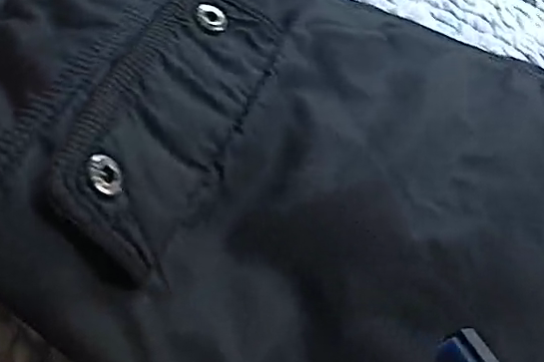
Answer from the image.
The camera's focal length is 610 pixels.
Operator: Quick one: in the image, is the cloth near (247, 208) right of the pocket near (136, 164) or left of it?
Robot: Right.
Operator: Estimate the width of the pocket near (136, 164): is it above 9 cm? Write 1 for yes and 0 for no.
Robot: 0
